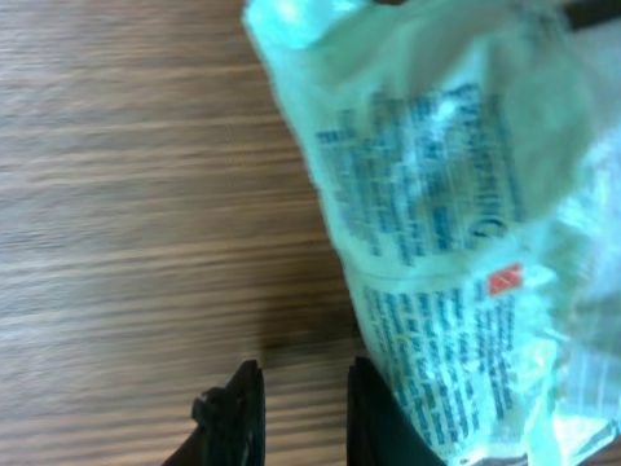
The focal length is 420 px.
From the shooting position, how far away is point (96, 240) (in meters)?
0.083

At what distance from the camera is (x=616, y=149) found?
7.9 cm

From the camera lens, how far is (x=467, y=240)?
7.6 centimetres

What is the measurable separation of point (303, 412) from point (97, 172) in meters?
0.080

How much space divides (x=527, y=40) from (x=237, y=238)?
66 mm

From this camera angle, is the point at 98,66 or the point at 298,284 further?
the point at 298,284

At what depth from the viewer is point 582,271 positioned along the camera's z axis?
3.37 inches

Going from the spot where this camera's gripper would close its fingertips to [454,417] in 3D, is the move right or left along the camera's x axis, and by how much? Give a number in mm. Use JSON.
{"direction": "right", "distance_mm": 30}

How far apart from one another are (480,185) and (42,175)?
0.079 m

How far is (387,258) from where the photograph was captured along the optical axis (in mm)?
76

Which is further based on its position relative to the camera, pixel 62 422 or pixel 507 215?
pixel 62 422

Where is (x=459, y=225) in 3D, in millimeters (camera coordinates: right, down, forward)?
(27, -1, 76)

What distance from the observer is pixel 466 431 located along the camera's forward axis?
0.281 feet

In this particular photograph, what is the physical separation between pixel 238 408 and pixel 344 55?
0.207 feet

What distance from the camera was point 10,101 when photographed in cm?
7.0

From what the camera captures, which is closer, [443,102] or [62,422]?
[443,102]

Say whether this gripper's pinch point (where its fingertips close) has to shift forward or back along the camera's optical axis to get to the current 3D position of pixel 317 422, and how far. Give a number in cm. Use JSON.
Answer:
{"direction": "forward", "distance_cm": 2.2}

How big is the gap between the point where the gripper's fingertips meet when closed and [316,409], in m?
0.025

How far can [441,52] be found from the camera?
0.071 m

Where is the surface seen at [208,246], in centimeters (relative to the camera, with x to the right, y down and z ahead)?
(-2.1, 0.3, 8.8)

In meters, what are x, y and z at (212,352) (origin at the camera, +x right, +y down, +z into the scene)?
(-0.023, 0.029, 0.100)

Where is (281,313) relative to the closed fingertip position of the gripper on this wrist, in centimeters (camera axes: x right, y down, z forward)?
(-0.6, -1.5, 0.3)

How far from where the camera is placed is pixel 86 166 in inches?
3.01

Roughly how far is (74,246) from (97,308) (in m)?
0.015
